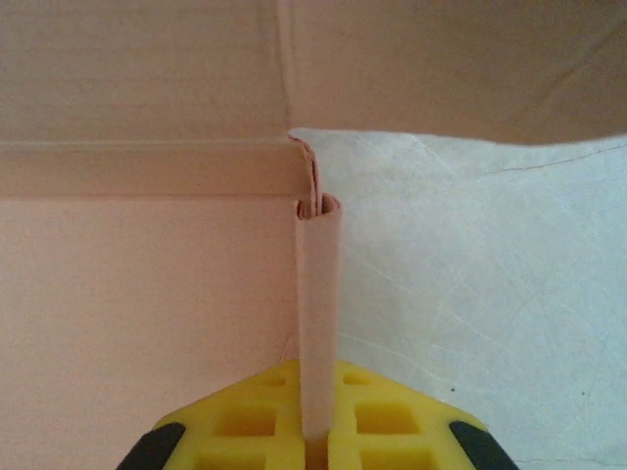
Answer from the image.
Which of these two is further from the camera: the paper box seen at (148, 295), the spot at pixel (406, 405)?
The paper box seen at (148, 295).
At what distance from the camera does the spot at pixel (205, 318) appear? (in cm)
10.8 centimeters.
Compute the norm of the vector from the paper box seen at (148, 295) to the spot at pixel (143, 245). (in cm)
1.4 centimeters.
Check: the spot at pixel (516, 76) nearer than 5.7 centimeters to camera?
No.
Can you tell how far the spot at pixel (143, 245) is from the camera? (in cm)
10.5 centimeters.
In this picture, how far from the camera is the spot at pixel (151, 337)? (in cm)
11.0 centimeters.
